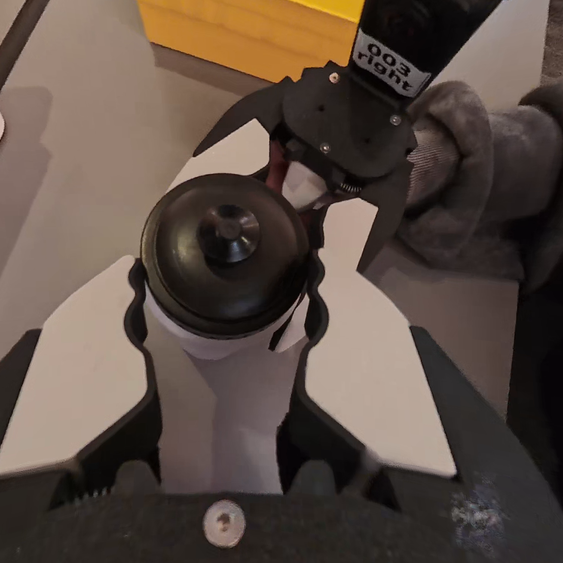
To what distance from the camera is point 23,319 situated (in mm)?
282

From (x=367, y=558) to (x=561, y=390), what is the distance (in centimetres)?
40.7

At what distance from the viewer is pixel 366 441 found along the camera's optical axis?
6.7 centimetres

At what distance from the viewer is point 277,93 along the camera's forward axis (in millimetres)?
195

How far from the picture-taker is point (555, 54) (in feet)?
4.87

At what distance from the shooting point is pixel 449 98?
0.28 metres

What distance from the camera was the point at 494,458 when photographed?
0.221ft

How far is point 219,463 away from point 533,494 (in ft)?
0.92

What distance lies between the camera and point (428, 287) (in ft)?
1.24

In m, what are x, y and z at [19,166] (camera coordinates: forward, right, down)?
(0.310, -0.265, -0.115)

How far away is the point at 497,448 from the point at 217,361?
0.27 m

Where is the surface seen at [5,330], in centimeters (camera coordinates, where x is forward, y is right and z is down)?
(27.6, -25.1, 4.5)

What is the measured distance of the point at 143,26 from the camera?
37.6 centimetres

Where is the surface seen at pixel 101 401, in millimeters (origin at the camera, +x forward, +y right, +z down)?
(65, -37, 25)

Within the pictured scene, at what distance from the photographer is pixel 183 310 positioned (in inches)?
4.74
